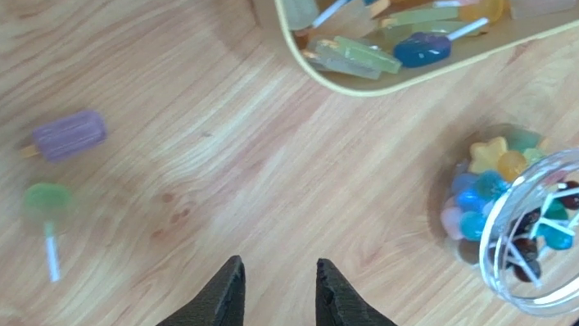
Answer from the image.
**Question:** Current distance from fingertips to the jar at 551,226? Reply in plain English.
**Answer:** The straight-line distance between the gripper tips and the jar at 551,226 is 0.198 m.

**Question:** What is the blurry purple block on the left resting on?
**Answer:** a wooden surface

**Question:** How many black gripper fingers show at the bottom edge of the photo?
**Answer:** two

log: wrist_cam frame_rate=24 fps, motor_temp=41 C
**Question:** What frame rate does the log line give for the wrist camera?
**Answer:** 24 fps

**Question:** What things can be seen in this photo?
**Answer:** A clear jar of colourful candies, a pale bin of candies, a purple block and a green lollipop on a wooden surface, and two black gripper fingers.

